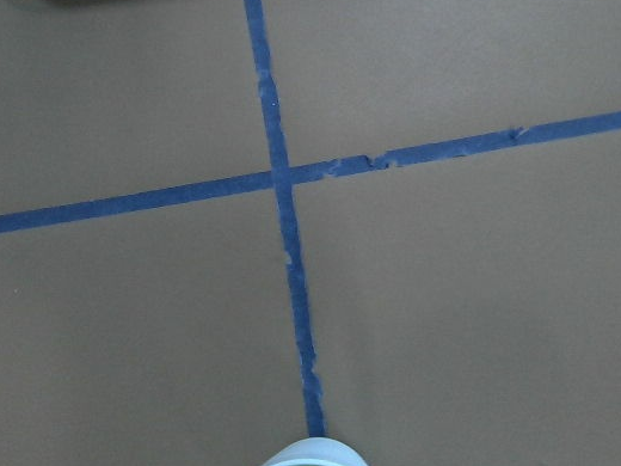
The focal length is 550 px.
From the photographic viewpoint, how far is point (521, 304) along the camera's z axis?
28.6 centimetres

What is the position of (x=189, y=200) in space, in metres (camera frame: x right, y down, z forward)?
(-0.066, -0.018, 0.303)

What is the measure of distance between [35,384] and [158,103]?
16.4cm

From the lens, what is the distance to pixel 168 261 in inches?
11.78

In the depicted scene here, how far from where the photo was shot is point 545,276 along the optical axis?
0.287m

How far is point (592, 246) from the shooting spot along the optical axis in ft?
0.941

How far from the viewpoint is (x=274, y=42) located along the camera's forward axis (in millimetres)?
312

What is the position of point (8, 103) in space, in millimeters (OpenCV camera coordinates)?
(-173, -74, 317)

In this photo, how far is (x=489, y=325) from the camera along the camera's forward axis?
0.936 feet

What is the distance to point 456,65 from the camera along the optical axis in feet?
0.996

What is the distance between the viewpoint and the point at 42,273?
0.993 ft

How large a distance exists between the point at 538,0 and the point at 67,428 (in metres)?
0.345

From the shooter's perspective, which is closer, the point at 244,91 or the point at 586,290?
the point at 586,290

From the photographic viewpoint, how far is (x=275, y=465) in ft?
0.697

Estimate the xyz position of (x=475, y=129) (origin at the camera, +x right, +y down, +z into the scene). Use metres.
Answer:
(0.090, -0.057, 0.298)

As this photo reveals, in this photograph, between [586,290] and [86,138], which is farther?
[86,138]

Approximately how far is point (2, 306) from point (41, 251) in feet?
0.115

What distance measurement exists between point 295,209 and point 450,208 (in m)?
0.083

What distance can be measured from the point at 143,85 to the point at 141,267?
0.339 feet

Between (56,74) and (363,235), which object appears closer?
(363,235)

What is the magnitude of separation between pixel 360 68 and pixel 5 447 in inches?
10.85
